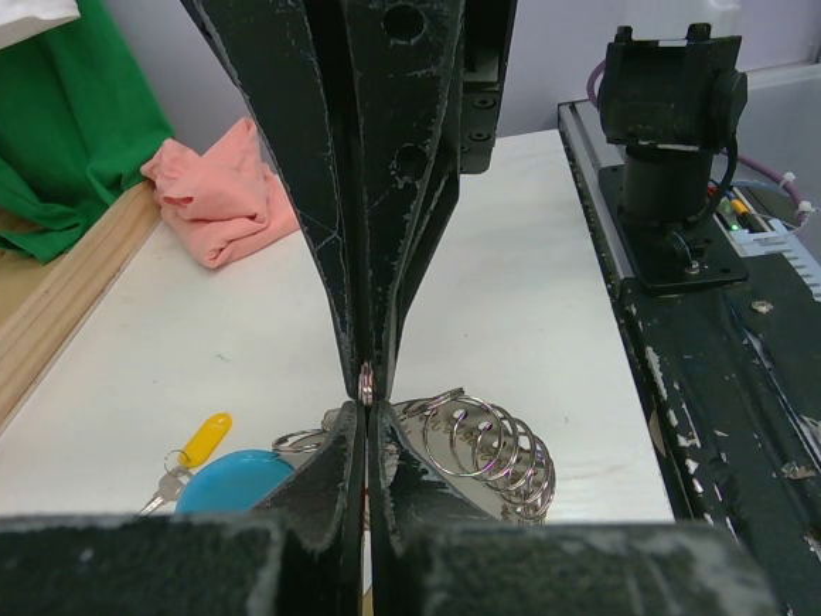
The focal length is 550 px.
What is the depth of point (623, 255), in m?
0.435
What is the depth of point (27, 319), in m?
0.479
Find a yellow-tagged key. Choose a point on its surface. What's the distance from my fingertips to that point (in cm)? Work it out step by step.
Where the fingertips would meet: at (367, 410), depth: about 14.9 cm
Yellow-tagged key: at (215, 428), depth: about 39.0 cm
Ahead = object depth - fingertip depth = 39.0 - 14.9 = 24.1 cm
Right of the fingertips: about -11.1 cm
Down from the fingertips: about 4.4 cm
Total distance = sqrt(ahead^2 + right^2 + down^2) = sqrt(24.1^2 + (-11.1)^2 + 4.4^2) = 26.9 cm
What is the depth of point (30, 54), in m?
0.600
